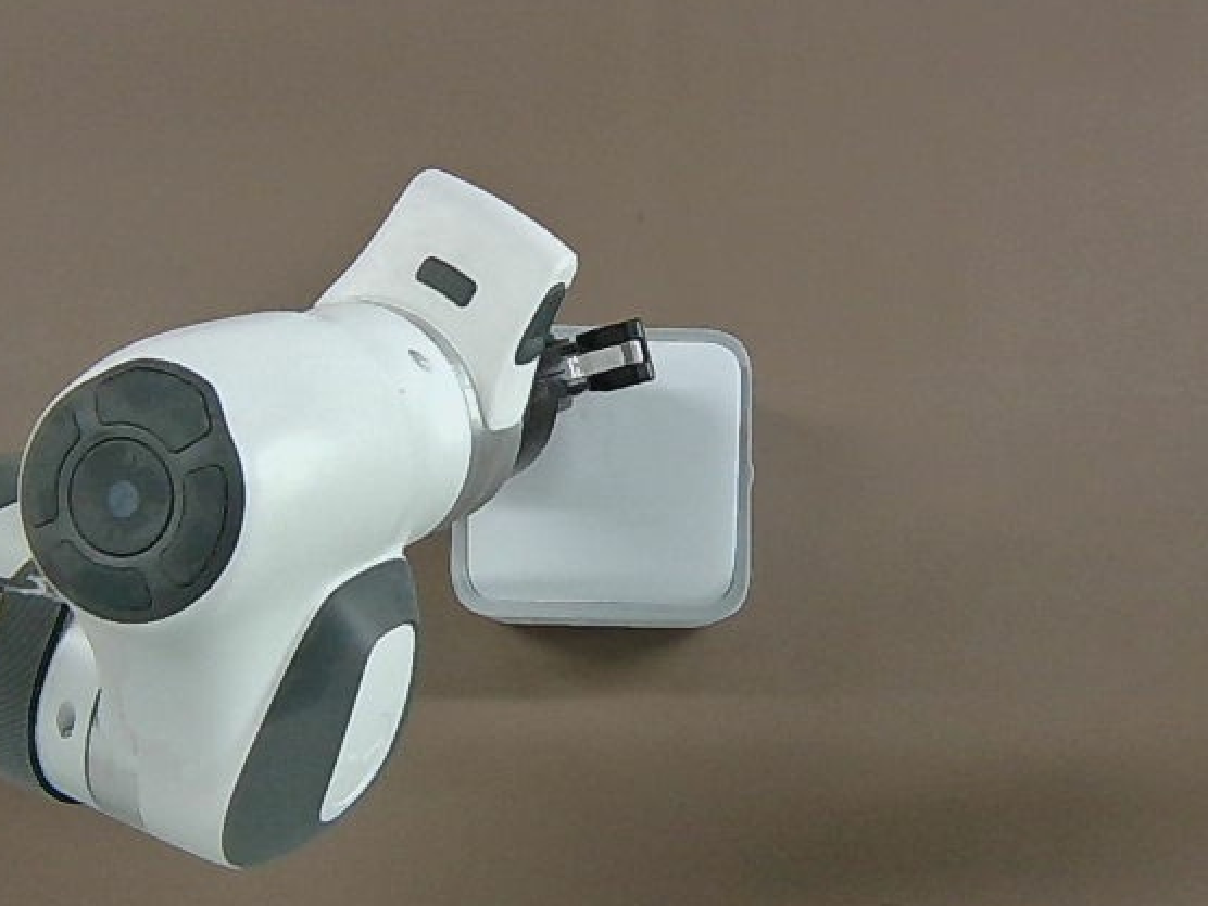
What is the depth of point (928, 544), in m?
0.883
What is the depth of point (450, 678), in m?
0.862
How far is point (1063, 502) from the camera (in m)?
0.885
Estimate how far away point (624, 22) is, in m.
0.924
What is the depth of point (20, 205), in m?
0.897
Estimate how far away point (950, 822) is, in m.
0.858
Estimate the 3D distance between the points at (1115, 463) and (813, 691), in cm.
22.8
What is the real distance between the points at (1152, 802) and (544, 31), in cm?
58.9
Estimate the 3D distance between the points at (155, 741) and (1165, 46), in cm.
75.6
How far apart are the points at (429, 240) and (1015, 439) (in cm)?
47.0
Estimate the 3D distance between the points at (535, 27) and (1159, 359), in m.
0.432
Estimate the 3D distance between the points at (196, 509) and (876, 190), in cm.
59.8
